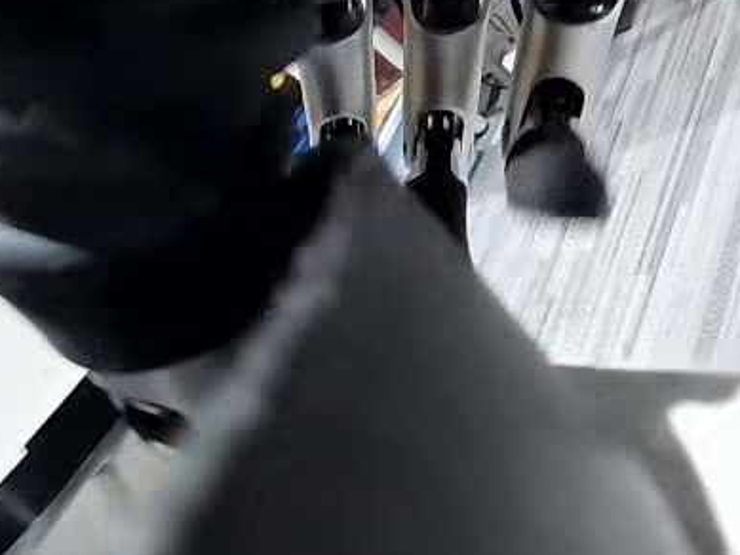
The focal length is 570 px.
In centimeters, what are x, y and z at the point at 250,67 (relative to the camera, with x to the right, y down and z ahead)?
(-1.3, -2.3, 6.2)

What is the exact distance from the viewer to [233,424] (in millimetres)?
76

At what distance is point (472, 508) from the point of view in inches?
2.98

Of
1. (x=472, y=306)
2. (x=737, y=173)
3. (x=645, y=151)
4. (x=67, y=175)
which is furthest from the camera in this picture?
(x=645, y=151)

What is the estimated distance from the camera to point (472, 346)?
85 mm

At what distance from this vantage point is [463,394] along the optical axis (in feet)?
0.27

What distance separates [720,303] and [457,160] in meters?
0.79

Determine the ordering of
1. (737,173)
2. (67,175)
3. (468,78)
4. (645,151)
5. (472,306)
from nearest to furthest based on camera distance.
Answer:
(67,175) → (472,306) → (468,78) → (737,173) → (645,151)

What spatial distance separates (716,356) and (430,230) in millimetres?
793

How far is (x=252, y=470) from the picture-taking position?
7.4 cm

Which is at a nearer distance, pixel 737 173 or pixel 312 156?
pixel 312 156

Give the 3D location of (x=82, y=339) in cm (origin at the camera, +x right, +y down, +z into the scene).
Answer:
(-3.9, 0.8, 8.1)

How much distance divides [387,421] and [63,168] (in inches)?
1.93

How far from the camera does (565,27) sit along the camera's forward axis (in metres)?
0.10

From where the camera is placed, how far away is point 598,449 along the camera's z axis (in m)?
0.09

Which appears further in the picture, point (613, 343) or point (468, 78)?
point (613, 343)

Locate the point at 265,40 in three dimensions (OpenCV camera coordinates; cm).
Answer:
(-1.2, -2.6, 6.1)

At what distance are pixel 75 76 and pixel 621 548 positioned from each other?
0.301ft

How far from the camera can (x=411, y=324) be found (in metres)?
0.08

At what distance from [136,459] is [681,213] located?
3.199 feet

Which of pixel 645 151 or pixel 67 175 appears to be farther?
pixel 645 151

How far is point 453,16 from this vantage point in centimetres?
10.5

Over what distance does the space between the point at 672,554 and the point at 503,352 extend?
0.04 meters
